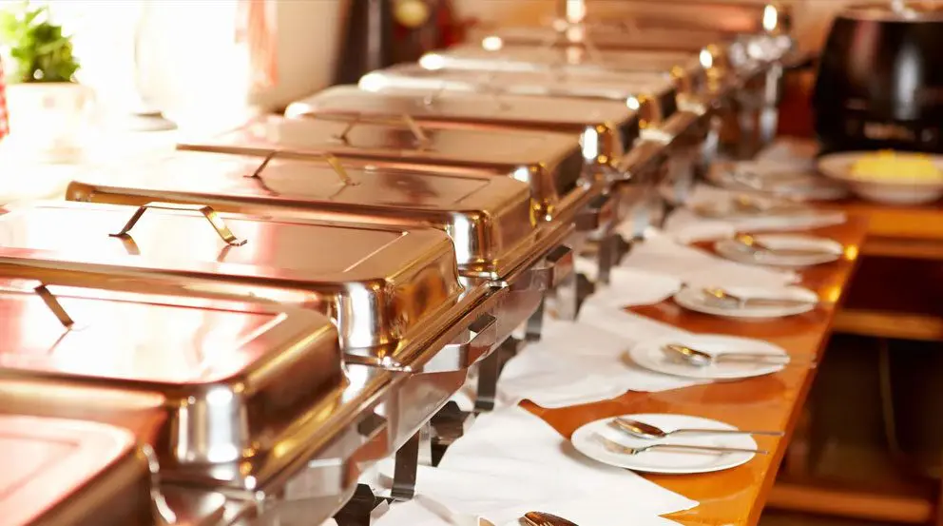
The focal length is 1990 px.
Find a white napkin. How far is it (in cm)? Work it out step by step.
Pixel: (532, 478)
Edge pixels: (384, 461), (695, 501)
Span in pixels = sqrt((695 - 384)^2 + (501 - 461)^2) = 314 px
Physical span ≈ 31.3 cm
Depth = focal length * physical span / span in pixels = 1990 * 31.3 / 314 = 198.4 cm
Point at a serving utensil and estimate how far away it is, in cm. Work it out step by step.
Pixel: (672, 447)
Edge pixels: (596, 438), (767, 451)
Span in pixels = sqrt((767 - 596)^2 + (451 - 438)^2) = 171 px
Physical span ≈ 17.6 cm
Depth = focal length * physical span / span in pixels = 1990 * 17.6 / 171 = 204.8 cm
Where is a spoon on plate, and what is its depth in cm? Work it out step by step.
Pixel: (660, 433)
Edge pixels: (612, 423), (781, 435)
Span in pixels = sqrt((781 - 612)^2 + (435 - 423)^2) = 169 px
Physical span ≈ 17.5 cm
Depth = focal length * physical span / span in pixels = 1990 * 17.5 / 169 = 206.1 cm
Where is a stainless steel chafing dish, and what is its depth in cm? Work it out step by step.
Pixel: (371, 201)
Edge pixels: (74, 182), (568, 250)
Span in pixels = sqrt((568 - 74)^2 + (250 - 182)^2) = 499 px
Physical span ≈ 52.3 cm
Depth = focal length * physical span / span in pixels = 1990 * 52.3 / 499 = 208.6 cm
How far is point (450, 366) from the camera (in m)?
1.81
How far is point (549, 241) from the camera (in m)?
2.16
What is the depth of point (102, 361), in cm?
156.3
